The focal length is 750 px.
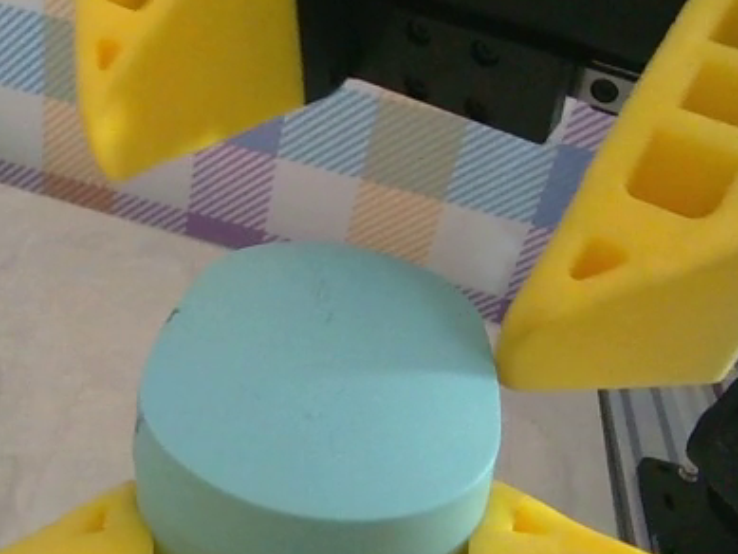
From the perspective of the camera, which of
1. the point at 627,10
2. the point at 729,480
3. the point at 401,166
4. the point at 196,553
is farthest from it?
the point at 401,166

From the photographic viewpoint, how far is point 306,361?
79mm

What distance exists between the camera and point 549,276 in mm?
90

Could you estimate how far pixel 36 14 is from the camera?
0.722 metres

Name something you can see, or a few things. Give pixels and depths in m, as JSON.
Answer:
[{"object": "charging case", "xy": [319, 444], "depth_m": 0.069}]

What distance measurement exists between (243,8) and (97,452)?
1.370 feet

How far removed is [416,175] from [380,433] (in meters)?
0.685

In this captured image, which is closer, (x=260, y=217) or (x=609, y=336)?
(x=609, y=336)

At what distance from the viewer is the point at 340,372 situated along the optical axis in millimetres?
78

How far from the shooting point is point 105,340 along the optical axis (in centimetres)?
57.4

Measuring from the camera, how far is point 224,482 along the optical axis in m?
0.065

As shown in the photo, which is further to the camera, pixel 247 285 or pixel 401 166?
pixel 401 166

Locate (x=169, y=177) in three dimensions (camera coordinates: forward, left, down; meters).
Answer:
(0.789, 0.216, -0.108)

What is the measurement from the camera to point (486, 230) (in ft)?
2.499

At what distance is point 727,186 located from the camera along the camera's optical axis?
0.093 m

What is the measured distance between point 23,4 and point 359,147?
37.1 cm

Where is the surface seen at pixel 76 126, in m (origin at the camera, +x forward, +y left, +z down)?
(0.777, 0.316, -0.163)

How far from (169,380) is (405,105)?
663 mm
